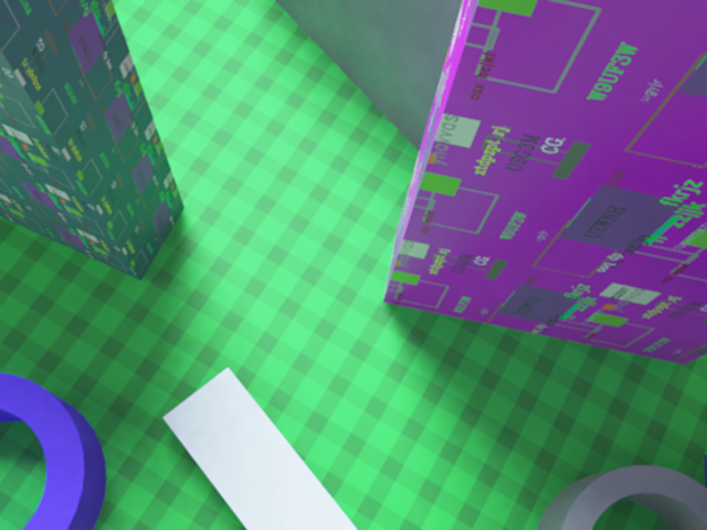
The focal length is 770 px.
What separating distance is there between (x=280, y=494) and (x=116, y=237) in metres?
0.166

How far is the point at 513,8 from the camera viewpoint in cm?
22.1

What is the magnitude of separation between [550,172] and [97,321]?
0.302 metres

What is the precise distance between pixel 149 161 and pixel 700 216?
10.95 inches

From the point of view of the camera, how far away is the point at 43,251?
19.29 inches

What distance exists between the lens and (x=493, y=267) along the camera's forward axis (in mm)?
403

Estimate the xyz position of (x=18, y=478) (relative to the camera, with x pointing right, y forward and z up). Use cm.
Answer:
(-19.2, 44.2, -12.2)

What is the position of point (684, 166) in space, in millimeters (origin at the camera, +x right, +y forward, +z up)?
(121, 278, 36)

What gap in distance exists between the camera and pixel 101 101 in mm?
341

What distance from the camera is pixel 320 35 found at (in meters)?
0.543

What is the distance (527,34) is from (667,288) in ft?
0.666

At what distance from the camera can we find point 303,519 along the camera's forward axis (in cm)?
41.7

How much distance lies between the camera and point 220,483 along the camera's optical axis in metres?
0.421

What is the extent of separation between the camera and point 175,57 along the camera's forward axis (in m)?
0.546

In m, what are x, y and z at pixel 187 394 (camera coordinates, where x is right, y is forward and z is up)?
(-0.100, 0.464, -0.078)

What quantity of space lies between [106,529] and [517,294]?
0.267 m

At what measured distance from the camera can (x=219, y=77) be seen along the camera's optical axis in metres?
0.542
